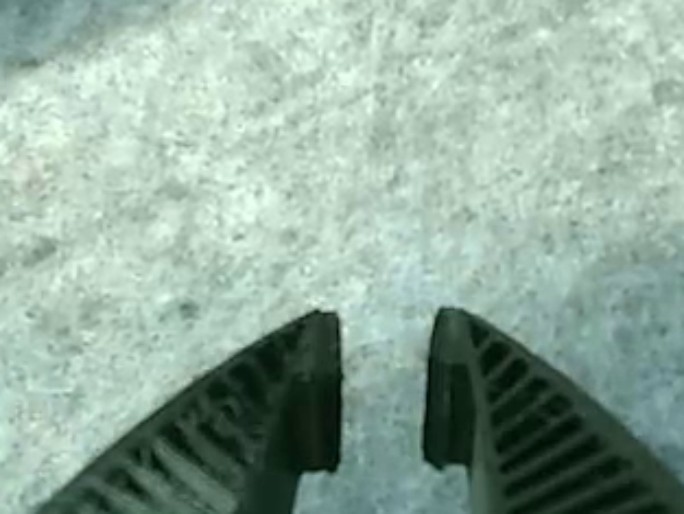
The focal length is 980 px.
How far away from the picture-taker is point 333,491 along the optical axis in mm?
151

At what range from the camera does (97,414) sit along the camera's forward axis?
165 mm

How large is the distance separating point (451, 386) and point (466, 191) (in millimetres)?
46

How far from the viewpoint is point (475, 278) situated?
0.496 feet

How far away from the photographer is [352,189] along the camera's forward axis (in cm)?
16.0

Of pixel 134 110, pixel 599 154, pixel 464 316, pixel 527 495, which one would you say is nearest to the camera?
pixel 527 495

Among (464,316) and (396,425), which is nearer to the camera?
(464,316)

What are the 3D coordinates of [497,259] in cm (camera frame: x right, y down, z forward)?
(2.4, 0.0, 15.1)

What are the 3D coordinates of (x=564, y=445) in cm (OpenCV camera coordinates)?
(2.3, 1.9, 10.2)

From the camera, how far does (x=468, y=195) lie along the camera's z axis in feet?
0.506

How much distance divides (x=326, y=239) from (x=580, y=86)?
0.156 ft

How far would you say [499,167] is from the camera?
0.154m

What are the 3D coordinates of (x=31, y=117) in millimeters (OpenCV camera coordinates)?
(-56, -25, 182)

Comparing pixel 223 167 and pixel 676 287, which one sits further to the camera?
pixel 223 167

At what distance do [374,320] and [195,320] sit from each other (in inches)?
1.18

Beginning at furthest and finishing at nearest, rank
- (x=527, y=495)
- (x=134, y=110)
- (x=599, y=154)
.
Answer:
(x=134, y=110) > (x=599, y=154) > (x=527, y=495)

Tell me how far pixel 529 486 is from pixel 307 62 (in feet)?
0.303

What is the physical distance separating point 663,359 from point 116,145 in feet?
0.323

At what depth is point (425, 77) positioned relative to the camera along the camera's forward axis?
16.1cm

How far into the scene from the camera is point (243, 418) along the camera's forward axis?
108 mm

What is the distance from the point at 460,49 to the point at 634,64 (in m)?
0.029

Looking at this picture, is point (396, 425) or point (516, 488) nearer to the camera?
point (516, 488)

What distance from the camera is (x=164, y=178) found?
0.171m
